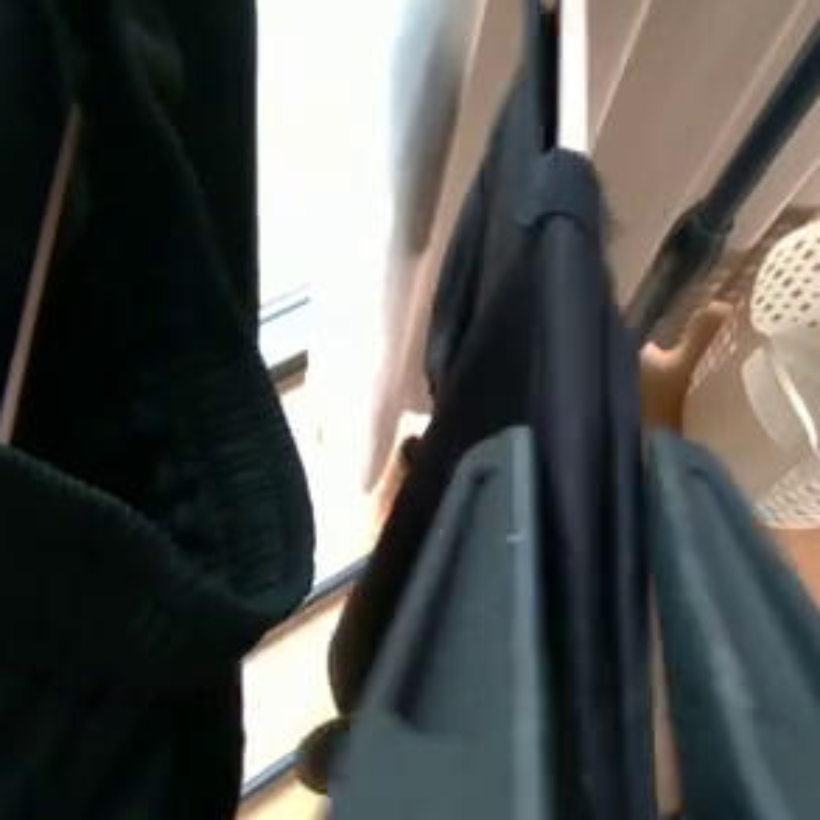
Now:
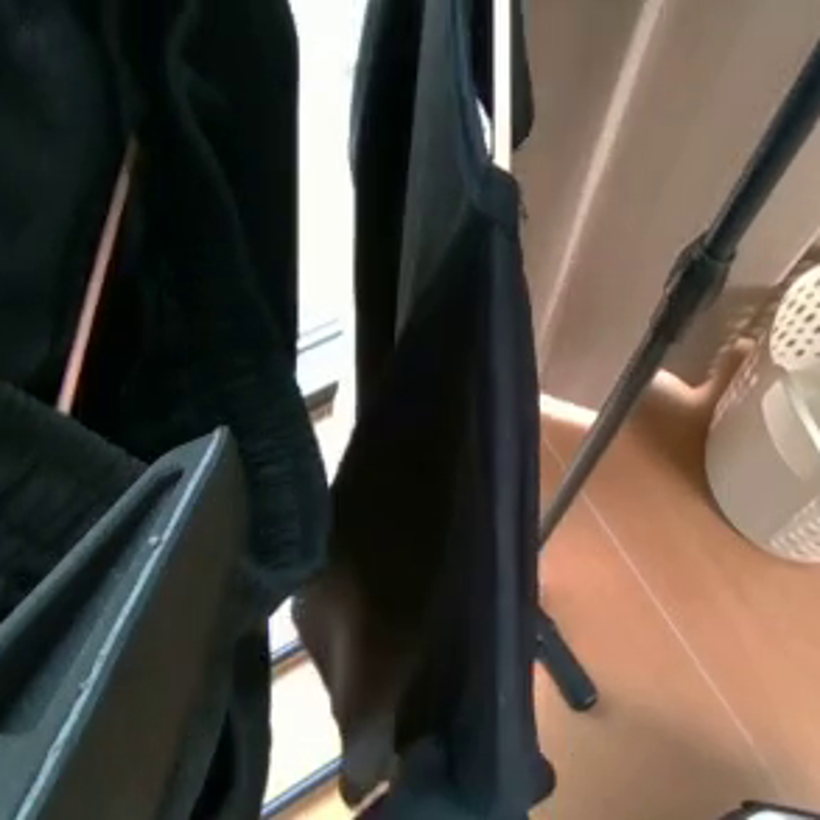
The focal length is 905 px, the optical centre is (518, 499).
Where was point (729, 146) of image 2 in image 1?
[711, 106]
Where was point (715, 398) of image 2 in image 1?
[690, 364]
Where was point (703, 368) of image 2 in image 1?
[677, 332]
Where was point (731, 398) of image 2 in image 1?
[709, 364]
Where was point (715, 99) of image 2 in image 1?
[698, 56]
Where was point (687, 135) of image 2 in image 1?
[668, 94]
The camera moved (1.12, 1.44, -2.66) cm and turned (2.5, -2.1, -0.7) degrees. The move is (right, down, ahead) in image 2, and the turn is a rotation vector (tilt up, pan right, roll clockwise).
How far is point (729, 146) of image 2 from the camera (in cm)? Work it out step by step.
Match in image 1: (711, 106)
Lens distortion: small
Without the rotation = (711, 106) rotated by (-2.5, 2.1, 0.7) degrees = (747, 152)
Shift in x = 747 - 729 = 18 px
Pixels from centre = 747 - 518 = 229 px
Depth = (focal length × move right - pixels from centre × move ahead) / shift = (905 × 1.12 - 229 × (-2.66)) / 18 = (1013.6 - (-609.14)) / 18 = 1622.74 / 18 = 90.2 cm
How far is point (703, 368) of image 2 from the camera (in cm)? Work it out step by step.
Match in image 1: (677, 332)
Lens distortion: small
Without the rotation = (677, 332) rotated by (-2.5, 2.1, 0.7) degrees = (712, 374)
Shift in x = 712 - 703 = 9 px, too small to triangulate
Estimated depth ≈ 140.9 cm
